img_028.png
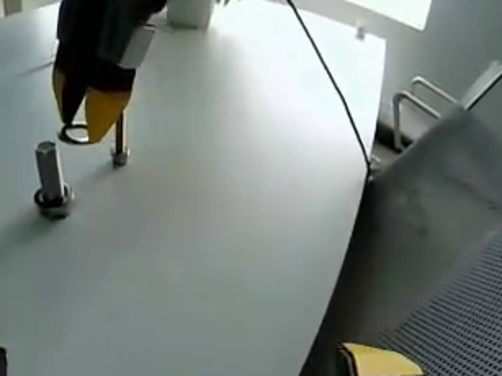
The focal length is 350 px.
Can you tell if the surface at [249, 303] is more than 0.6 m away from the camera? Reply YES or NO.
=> NO.
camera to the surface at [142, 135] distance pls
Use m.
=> 0.402 m.
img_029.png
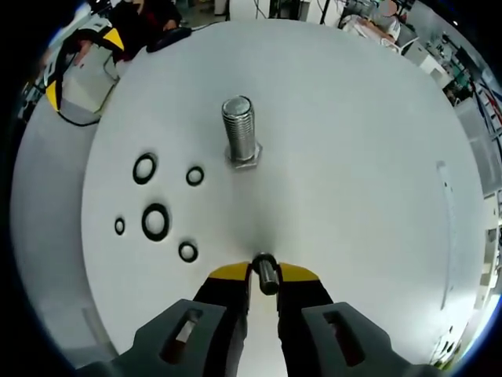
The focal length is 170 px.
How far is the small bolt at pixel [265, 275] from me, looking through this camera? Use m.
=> 0.093 m.
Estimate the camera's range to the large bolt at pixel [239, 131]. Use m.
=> 0.097 m.
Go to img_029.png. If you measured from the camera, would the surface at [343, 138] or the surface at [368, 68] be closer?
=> The surface at [343, 138].
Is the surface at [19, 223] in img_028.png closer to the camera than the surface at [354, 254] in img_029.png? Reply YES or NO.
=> NO.
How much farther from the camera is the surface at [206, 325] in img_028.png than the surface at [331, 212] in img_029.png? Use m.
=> 0.088 m.
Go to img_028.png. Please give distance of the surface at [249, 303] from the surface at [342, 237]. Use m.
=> 0.130 m.
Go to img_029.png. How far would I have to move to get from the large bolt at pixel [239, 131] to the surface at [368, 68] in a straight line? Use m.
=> 0.333 m.
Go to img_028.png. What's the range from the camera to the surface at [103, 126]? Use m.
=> 0.222 m.
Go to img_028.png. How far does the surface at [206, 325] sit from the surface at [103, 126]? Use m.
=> 0.158 m.
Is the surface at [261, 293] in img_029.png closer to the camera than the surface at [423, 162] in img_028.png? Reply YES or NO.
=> YES.
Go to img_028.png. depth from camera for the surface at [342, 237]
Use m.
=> 0.336 m.
